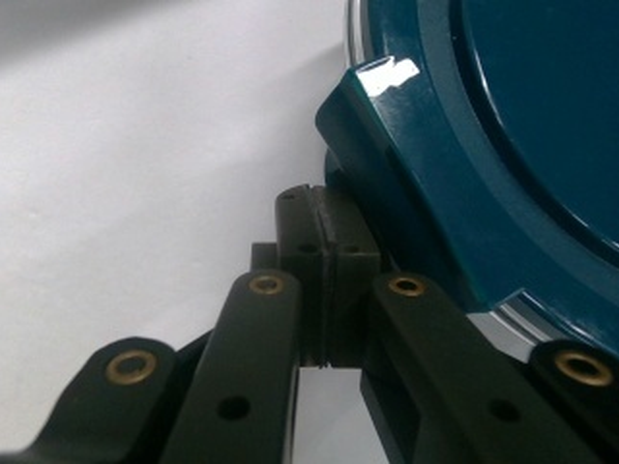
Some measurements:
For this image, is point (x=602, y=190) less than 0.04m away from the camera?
No
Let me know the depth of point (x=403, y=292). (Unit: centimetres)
7.6
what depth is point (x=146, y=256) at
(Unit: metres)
0.125
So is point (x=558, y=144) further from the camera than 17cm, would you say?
No
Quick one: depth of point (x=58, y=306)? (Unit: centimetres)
11.4
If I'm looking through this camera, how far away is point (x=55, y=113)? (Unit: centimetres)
12.8
